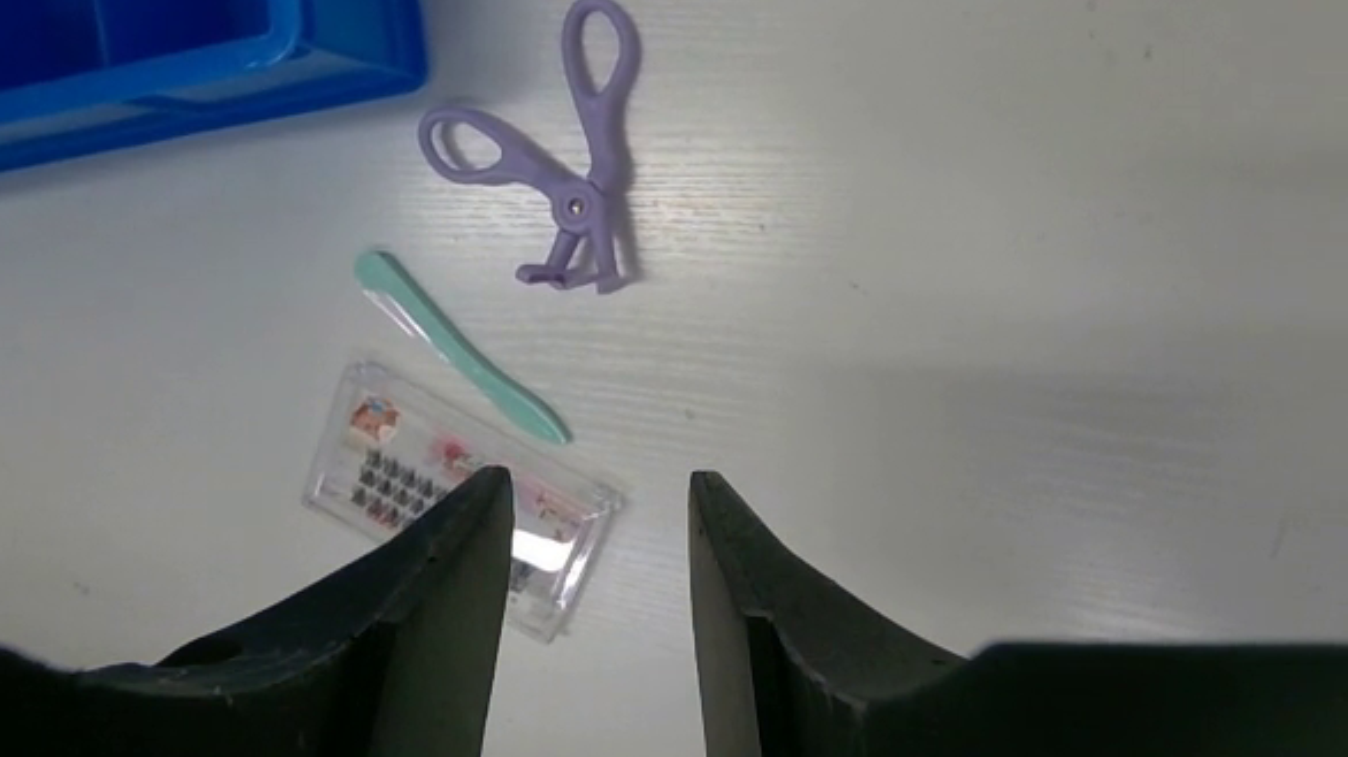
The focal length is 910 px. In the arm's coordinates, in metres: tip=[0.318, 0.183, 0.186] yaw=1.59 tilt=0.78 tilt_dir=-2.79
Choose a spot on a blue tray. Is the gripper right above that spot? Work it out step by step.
Blue tray: at (210, 10)
Where the gripper would land: (771, 362)
Error right in the image ≈ -0.209 m
Error up in the image ≈ 0.127 m
Image right, in the arm's axes = (cos(yaw), sin(yaw)) = (cos(1.59), sin(1.59)) = (-0.019, 1.000)
Image up, in the arm's axes = (-sin(yaw), cos(yaw)) = (-1.000, -0.019)
Move = error right × image right + error up × image up = -0.209 × (-0.019, 1.000) + 0.127 × (-1.000, -0.019) = (-0.123, -0.211) m
New position = tip + move = (0.318, 0.183) + (-0.123, -0.211) = (0.195, -0.028) m
Length of the move = √((-0.123)² + (-0.211)²) = 0.244 m
Lined up (within 0.02 m)? 0.244 ≥ 0.02, so no
